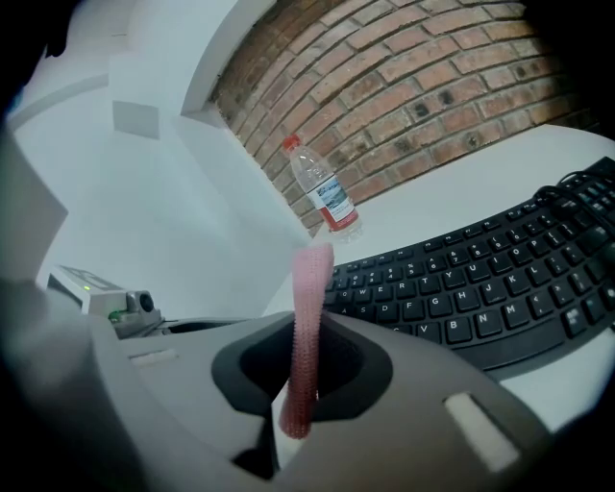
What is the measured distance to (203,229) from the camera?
1.176ft

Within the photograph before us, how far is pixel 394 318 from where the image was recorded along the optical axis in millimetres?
92

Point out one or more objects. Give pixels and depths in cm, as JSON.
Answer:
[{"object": "pink cloth", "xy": [307, 308], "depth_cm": 8.5}]

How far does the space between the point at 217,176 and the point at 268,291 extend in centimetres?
41.1

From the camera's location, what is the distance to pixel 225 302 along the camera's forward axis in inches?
13.98

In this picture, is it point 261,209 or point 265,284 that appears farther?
point 261,209

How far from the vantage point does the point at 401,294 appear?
0.339ft

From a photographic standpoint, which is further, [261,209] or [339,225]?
[261,209]

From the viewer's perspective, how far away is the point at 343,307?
13.4cm

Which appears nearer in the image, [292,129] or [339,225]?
[339,225]

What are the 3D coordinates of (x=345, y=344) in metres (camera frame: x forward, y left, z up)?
(0.062, -0.018, -0.051)

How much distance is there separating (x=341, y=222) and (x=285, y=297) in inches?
7.09

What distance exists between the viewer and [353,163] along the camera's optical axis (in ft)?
1.235

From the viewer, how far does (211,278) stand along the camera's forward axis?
0.349m

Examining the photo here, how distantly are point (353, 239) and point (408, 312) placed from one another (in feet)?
0.650

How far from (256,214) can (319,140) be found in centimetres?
30.9

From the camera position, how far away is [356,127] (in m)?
0.314

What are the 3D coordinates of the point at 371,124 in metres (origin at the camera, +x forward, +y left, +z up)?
(0.294, -0.162, 0.303)
